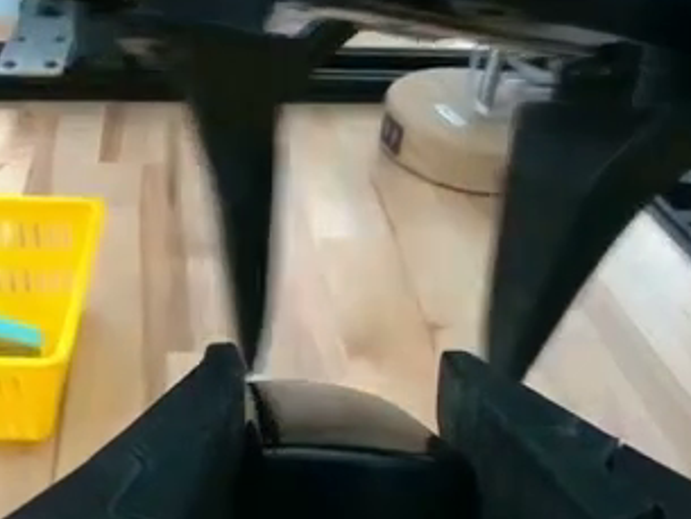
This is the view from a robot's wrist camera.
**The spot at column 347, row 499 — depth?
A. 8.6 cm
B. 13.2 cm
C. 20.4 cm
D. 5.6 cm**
A. 8.6 cm

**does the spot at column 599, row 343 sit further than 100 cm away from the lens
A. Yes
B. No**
B. No

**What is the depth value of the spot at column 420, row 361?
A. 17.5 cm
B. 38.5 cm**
B. 38.5 cm

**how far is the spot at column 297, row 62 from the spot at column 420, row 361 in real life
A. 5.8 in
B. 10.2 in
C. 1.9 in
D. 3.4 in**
B. 10.2 in

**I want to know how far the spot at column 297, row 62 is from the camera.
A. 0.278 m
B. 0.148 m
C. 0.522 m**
B. 0.148 m

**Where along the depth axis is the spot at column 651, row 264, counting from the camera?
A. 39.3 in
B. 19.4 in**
B. 19.4 in

